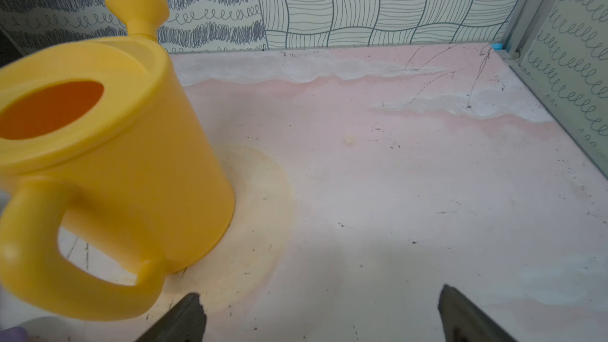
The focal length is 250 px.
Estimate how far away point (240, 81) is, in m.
0.331
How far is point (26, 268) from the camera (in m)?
0.085
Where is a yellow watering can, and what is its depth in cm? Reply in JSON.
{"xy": [84, 135], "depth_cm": 9.8}
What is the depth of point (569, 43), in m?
0.330
